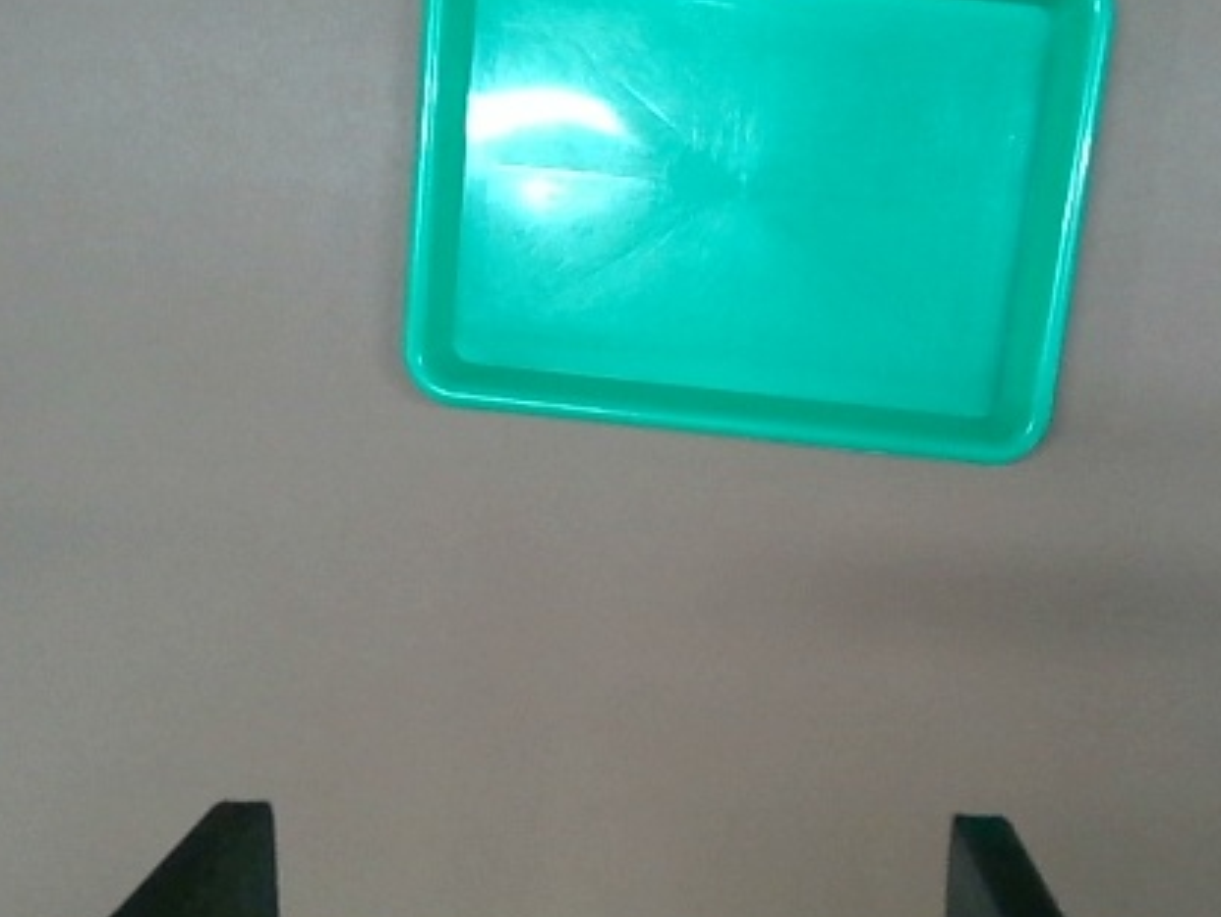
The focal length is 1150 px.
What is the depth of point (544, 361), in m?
0.62
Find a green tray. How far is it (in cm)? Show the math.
Location: (750, 178)
Edges: (421, 150), (1081, 212)
Size in pixels = sqrt((1081 - 421)**2 + (212 - 150)**2) = 663 px
True size ~ 33.4 cm
Distance from the camera = focal length * true size / size in pixels = 1150 * 33.4 / 663 = 57.9 cm
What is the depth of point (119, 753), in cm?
66.9
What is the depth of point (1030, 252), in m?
0.59
